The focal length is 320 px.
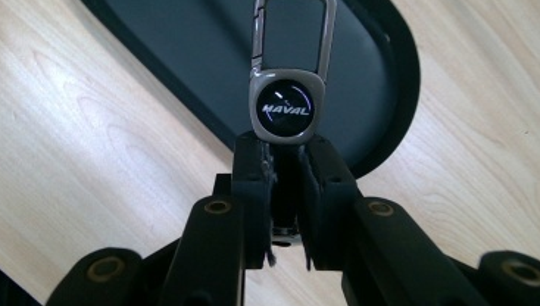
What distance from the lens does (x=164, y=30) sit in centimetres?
23.6

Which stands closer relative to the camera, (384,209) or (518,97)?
(384,209)

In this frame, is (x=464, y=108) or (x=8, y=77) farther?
(x=464, y=108)

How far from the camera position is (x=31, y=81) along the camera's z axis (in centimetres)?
22.8

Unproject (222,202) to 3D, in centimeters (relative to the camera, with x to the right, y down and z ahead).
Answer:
(-1.1, 1.2, 7.5)

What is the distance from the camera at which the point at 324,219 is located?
0.261 ft

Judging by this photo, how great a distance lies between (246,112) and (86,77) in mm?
124

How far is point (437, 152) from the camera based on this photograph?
0.906ft

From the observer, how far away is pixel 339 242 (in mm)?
81

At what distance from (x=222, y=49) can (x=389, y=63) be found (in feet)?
0.436

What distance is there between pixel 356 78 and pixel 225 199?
0.211 m

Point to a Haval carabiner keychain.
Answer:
[286,81]

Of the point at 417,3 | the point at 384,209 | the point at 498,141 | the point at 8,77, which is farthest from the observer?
the point at 498,141

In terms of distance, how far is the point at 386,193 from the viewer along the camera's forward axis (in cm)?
27.4

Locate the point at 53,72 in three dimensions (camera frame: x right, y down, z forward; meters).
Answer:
(-0.162, -0.060, 0.229)

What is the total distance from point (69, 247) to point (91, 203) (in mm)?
39

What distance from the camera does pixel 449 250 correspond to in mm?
287

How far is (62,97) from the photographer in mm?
232
